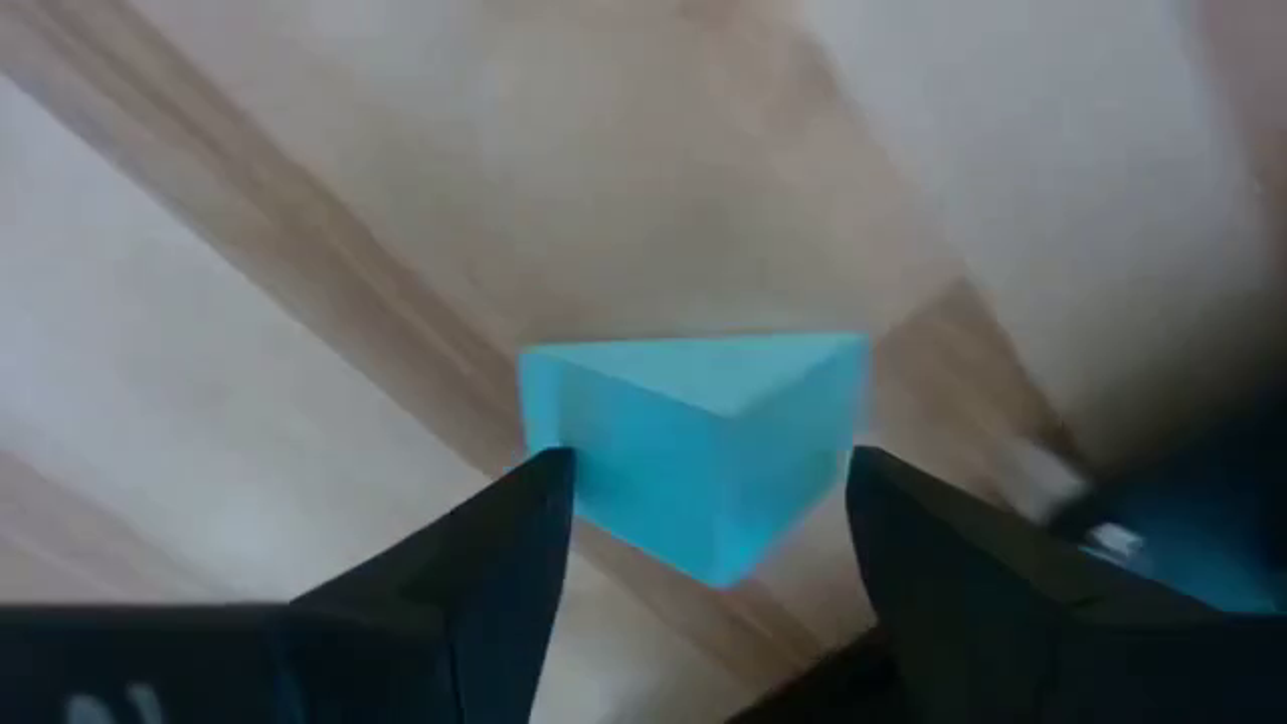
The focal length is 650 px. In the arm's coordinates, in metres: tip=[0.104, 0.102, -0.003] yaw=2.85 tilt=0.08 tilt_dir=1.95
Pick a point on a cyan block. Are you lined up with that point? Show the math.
Cyan block: pixel (708, 423)
Going straight down, the gripper lands at: (714, 476)
Gap right in the image ≈ -0.003 m
Gap up in the image ≈ 0.014 m
Image right, in the arm's axes = (cos(yaw), sin(yaw)) = (cos(2.85), sin(2.85)) = (-0.958, 0.287)
Image up, in the arm's axes = (-sin(yaw), cos(yaw)) = (-0.287, -0.958)
Move = gap right · image right + gap up · image up = -0.003 · (-0.958, 0.287) + 0.014 · (-0.287, -0.958) = (-0.001, -0.014) m
Target = tip + move = (0.104, 0.102) + (-0.001, -0.014) = (0.103, 0.088) m
Length of the move = √((-0.001)² + (-0.014)²) = 0.014 m
Lined up (within 0.02 m)? 0.014 < 0.02, so yes
